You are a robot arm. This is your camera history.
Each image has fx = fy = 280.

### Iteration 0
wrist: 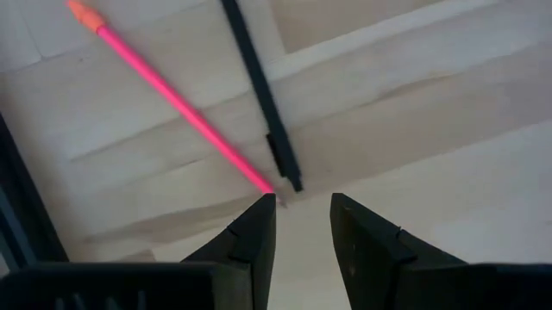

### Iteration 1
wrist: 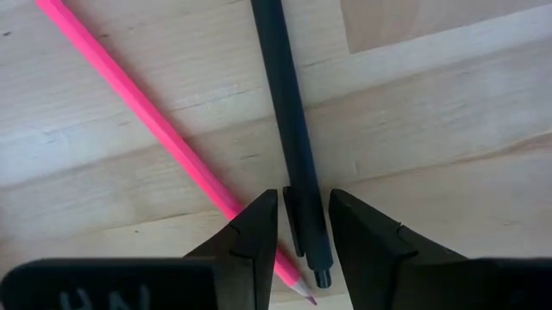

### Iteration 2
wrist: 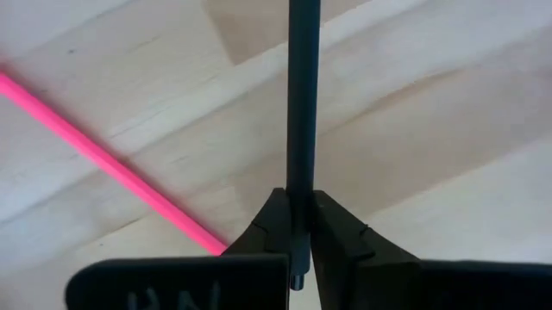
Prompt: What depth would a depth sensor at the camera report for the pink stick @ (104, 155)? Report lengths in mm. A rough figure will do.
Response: approximately 134mm

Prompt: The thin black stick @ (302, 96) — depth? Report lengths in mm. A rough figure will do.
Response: approximately 90mm

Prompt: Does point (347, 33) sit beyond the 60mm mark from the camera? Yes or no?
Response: yes

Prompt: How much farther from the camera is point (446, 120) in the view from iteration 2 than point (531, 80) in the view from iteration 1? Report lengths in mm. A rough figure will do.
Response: 49mm

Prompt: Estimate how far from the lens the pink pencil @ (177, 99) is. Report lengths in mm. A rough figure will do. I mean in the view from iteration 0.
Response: approximately 178mm

